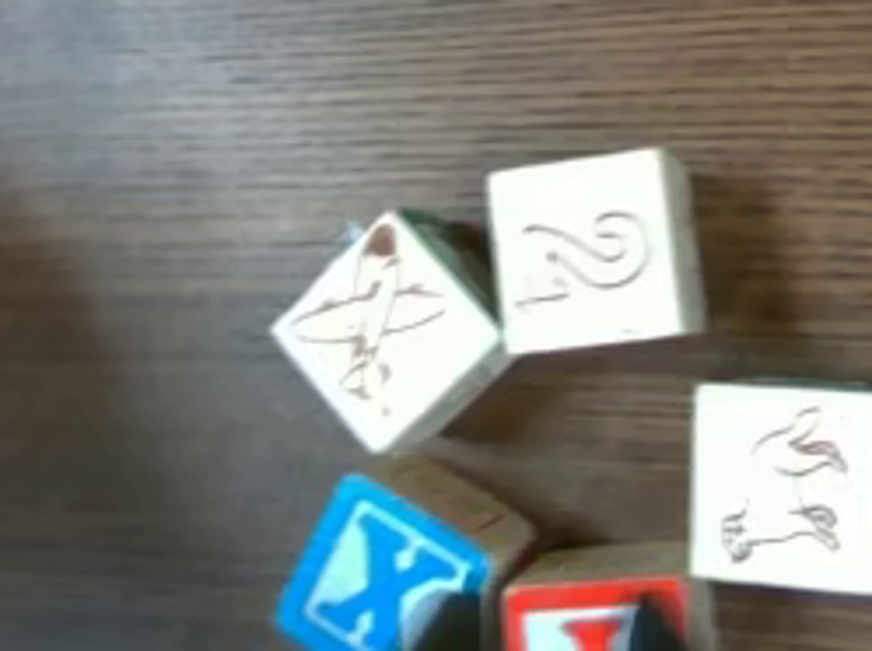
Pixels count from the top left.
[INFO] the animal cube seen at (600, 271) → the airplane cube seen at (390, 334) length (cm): 3.7
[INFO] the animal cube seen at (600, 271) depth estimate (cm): 18.0
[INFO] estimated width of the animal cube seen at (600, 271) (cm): 3.1
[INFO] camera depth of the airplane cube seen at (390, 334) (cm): 18.8
